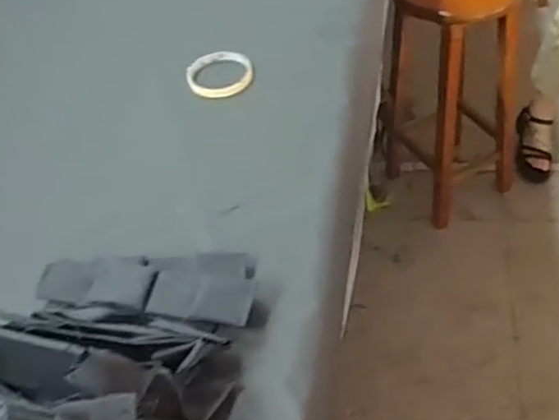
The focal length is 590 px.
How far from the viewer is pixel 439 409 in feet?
4.184

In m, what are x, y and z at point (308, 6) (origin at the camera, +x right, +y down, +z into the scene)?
(0.061, -0.346, 1.126)

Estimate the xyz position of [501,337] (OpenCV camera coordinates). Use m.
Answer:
(0.554, 0.313, 1.377)

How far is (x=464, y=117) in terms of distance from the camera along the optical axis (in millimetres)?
1923

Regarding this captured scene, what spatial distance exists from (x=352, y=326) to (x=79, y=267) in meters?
1.017

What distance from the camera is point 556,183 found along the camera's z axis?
1.833m

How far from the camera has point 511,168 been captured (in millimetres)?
1770

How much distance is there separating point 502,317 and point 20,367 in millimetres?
1262

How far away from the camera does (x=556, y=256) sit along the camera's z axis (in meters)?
1.513

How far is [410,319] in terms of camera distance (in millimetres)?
1543

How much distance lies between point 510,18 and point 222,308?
1.232 m

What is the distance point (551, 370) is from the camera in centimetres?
130.9

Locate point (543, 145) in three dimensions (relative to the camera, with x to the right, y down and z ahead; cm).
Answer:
(84.6, -21.1, 183.4)

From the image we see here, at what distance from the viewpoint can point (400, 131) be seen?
1.799m

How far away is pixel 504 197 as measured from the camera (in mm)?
1829

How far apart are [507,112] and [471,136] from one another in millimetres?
265

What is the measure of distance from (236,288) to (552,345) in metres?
1.102
